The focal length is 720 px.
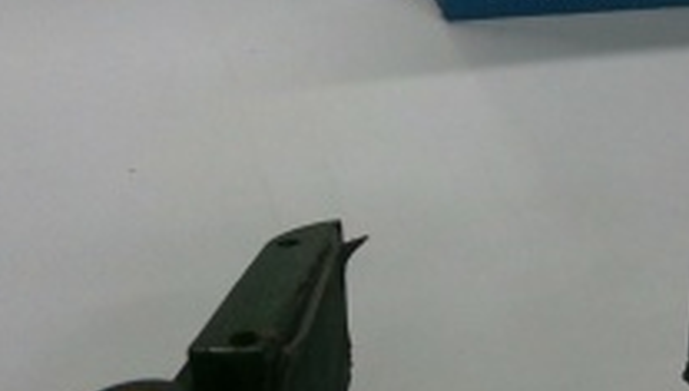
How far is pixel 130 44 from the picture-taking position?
0.684 ft

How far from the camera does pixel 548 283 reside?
0.16 meters

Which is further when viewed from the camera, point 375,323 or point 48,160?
point 48,160

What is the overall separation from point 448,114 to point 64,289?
0.10 meters

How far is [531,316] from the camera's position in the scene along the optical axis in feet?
0.50

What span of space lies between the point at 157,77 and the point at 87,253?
2.27 inches

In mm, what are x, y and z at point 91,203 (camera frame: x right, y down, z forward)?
(-55, 2, 170)

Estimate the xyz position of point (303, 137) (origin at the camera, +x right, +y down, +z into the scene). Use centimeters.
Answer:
(-0.9, -1.4, 18.7)

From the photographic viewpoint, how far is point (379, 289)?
6.16 inches

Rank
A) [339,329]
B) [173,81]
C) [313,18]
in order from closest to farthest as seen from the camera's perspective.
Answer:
[339,329], [173,81], [313,18]

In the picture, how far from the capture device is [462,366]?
0.474ft

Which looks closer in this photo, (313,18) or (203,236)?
(203,236)

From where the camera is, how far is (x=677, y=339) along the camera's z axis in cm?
14.9

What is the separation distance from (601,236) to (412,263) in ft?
0.16

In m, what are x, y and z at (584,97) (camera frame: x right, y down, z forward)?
(0.070, -0.029, 0.202)

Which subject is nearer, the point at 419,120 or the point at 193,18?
the point at 419,120

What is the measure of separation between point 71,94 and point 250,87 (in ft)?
0.14

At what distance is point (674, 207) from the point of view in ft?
0.57

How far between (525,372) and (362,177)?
63 millimetres

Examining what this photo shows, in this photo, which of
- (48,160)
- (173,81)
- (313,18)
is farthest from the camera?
(313,18)

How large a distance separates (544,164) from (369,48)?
0.06 meters

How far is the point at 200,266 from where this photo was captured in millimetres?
160

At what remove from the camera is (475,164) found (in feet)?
0.60
